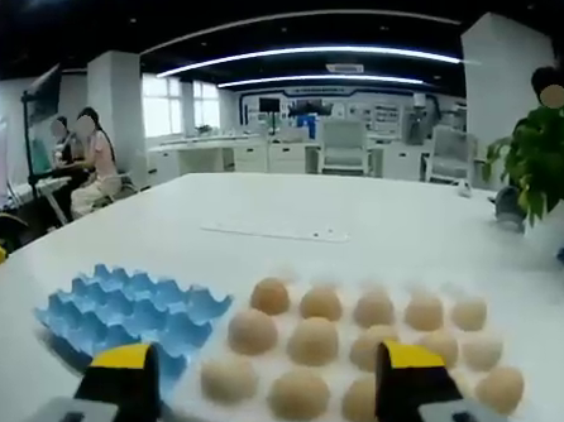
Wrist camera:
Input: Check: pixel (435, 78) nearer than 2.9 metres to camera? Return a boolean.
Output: False
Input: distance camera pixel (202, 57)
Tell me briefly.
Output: The distance from the camera to pixel (202, 57) is 4.6 metres.
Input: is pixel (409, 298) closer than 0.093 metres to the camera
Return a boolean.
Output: False
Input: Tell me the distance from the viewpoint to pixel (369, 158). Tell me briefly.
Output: The distance from the camera to pixel (369, 158) is 2.6 metres.
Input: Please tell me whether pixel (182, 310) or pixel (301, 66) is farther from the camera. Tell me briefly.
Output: Given pixel (182, 310) and pixel (301, 66), the farther one from the lens is pixel (301, 66).
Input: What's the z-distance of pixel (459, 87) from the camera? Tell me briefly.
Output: Pixel (459, 87) appears at a camera distance of 4.7 metres.
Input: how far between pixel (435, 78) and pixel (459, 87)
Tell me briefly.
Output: Between pixel (435, 78) and pixel (459, 87), the distance is 0.6 metres.
